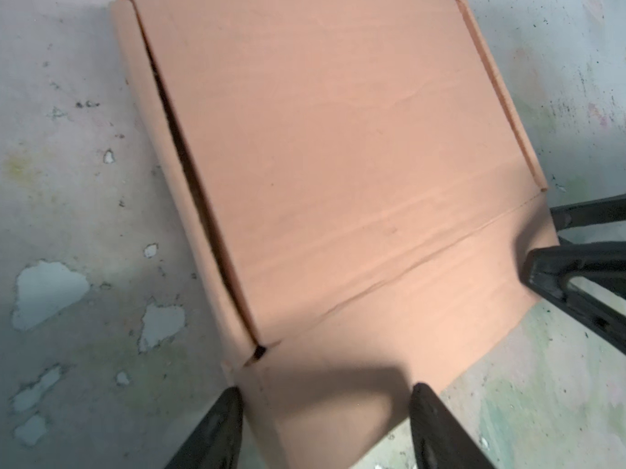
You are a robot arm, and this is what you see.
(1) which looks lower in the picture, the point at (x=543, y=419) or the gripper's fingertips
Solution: In the picture, the point at (x=543, y=419) appears lower than the gripper's fingertips.
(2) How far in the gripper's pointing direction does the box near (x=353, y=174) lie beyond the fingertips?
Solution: The box is 39 millimetres ahead.
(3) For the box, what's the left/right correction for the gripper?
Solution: 11 millimetres to the right to line up with the box.
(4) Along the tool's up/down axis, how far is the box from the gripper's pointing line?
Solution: Estimate: 54 millimetres up.
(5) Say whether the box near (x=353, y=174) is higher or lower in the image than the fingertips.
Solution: In the image, the box near (x=353, y=174) appears higher than the fingertips.
